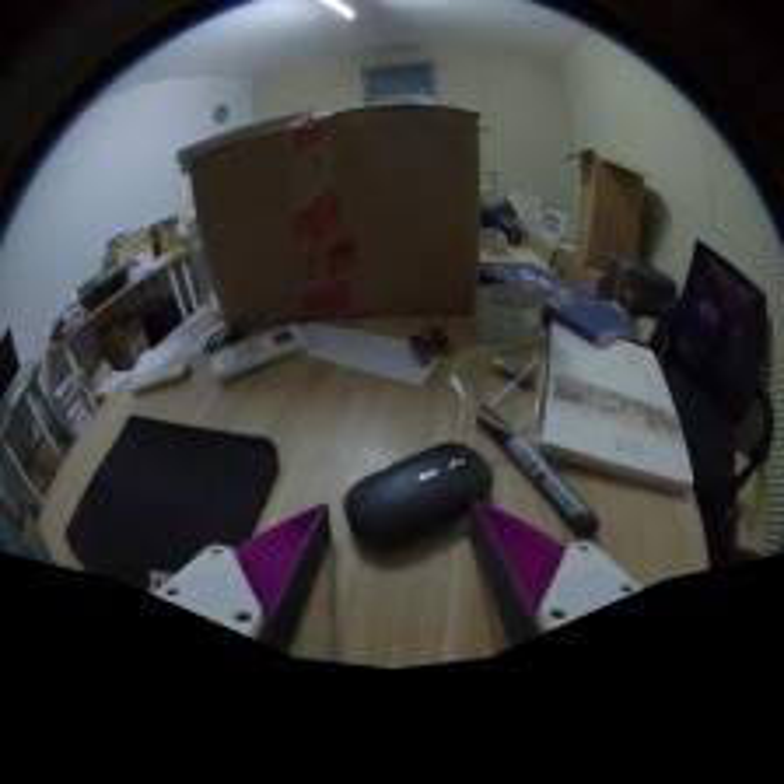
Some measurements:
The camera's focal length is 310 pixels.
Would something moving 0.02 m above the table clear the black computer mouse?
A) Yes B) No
B) No
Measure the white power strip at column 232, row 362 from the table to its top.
0.020 m
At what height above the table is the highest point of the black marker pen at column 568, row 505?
0.016 m
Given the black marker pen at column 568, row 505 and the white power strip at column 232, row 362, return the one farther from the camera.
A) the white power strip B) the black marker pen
A) the white power strip
